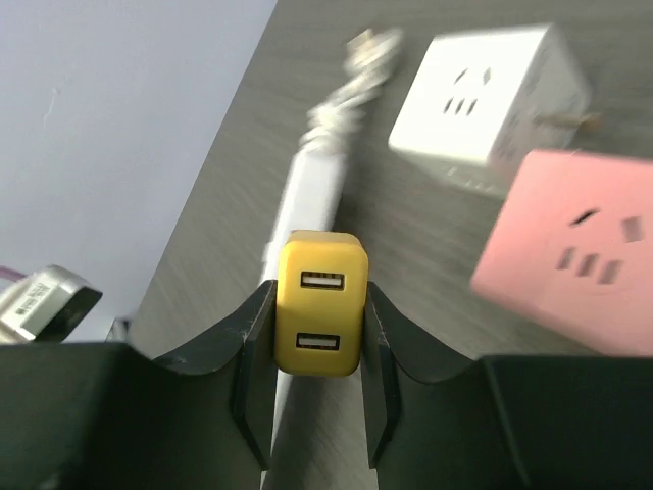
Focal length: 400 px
Which one, the yellow USB plug or the pink adapter, is not the rightmost of the two?
Answer:
the yellow USB plug
If I tell you to grab whichever is farther right in the image, which do you take, the pink adapter or the yellow USB plug?
Answer:
the pink adapter
If the power strip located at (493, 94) swapped spots with whatever lies at the centre of the frame, would the power strip head left or right?
Answer:
left
The power strip would end up on which side, left or right, if the picture were turned through 180°?
Answer:
left
